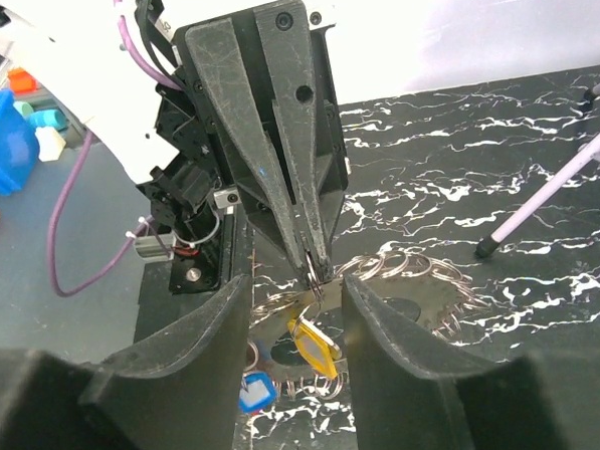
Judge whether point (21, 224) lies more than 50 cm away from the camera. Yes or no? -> Yes.
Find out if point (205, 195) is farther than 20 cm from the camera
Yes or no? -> Yes.
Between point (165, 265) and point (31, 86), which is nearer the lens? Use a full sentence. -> Between point (31, 86) and point (165, 265), the one that comes first in depth is point (165, 265).
